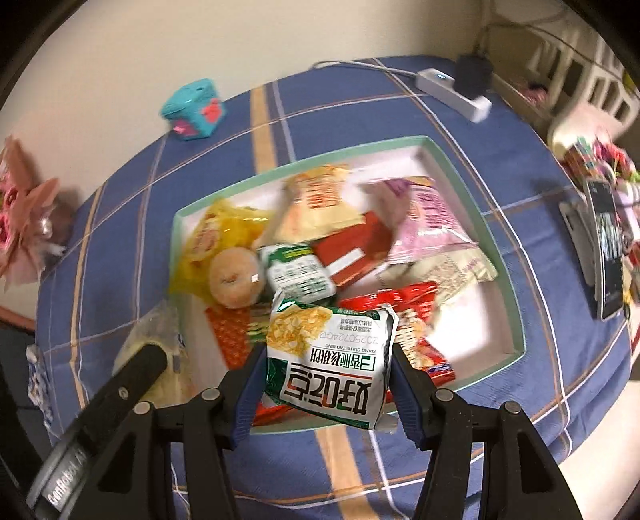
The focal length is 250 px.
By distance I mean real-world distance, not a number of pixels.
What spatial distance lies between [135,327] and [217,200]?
7.34 inches

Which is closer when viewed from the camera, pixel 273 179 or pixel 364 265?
pixel 364 265

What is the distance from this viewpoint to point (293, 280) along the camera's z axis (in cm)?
16.6

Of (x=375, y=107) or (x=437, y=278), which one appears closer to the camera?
(x=437, y=278)

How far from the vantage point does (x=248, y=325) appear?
179 mm

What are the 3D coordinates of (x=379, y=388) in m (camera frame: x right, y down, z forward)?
(0.023, 0.044, 0.092)

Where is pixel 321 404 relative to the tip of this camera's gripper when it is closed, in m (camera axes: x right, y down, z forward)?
(-0.002, 0.015, -0.035)

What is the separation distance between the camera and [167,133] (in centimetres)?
35.2

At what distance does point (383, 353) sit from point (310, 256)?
103 millimetres

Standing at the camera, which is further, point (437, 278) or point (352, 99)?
point (352, 99)

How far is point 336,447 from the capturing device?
169 mm

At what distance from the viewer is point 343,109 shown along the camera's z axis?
274 mm

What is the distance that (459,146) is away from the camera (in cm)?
23.3

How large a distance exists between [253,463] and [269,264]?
180mm

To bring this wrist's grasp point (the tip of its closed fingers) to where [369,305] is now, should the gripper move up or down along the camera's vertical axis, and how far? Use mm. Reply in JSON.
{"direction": "up", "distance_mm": 21}

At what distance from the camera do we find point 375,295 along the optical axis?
16.1 centimetres

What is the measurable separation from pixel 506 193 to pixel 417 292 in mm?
184

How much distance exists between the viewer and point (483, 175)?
21.7 cm

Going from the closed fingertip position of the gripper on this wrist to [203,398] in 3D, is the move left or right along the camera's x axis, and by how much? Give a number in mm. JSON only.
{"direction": "left", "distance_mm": 42}

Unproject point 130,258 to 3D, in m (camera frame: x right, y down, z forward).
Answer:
(-0.274, -0.033, 0.267)

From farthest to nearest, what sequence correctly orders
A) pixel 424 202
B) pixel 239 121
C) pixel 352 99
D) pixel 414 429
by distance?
pixel 239 121 > pixel 352 99 > pixel 424 202 > pixel 414 429

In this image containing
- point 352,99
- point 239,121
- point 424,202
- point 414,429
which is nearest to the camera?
point 414,429

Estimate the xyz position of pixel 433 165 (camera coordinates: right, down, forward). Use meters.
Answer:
(0.114, -0.121, 0.218)

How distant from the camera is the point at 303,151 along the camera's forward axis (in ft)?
0.849

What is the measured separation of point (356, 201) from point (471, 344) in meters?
0.168

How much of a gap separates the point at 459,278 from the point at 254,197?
0.214 meters

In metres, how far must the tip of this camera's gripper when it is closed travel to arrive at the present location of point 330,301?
0.048
